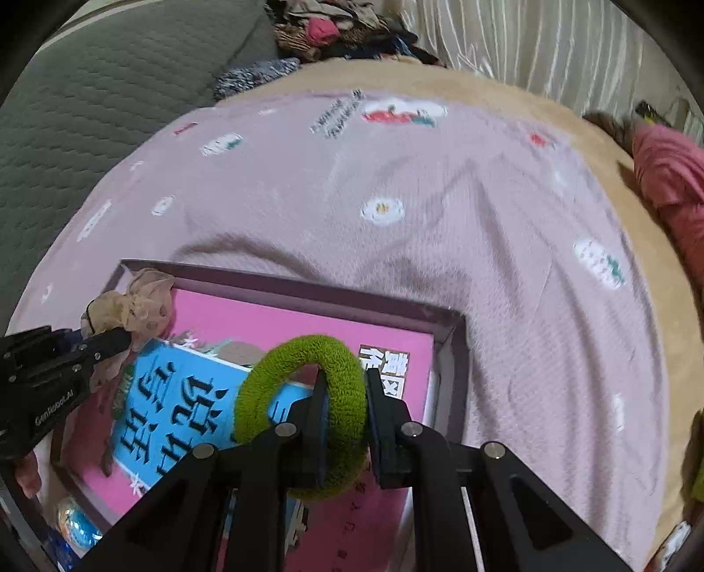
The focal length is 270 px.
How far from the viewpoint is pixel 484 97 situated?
49.8cm

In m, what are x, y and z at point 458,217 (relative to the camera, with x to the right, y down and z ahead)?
(0.094, -0.078, 0.210)

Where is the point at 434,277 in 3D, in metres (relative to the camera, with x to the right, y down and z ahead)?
(0.059, -0.021, 0.182)

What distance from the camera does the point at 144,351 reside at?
17.7cm

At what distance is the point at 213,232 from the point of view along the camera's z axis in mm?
224

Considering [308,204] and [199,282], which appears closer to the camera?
[199,282]

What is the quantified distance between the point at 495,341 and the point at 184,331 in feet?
0.747

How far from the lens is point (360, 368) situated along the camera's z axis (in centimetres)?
10.9

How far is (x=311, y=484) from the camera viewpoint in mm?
61

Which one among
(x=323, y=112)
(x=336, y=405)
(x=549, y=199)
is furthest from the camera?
(x=323, y=112)

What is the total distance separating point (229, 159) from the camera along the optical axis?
304mm

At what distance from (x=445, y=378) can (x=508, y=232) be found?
0.478 feet

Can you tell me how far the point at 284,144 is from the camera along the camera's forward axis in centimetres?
31.0

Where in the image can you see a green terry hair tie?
(346, 403)

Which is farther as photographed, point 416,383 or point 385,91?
point 385,91

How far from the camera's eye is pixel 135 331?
0.153 meters

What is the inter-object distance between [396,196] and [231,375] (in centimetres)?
20.3

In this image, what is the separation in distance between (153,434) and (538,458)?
0.864ft
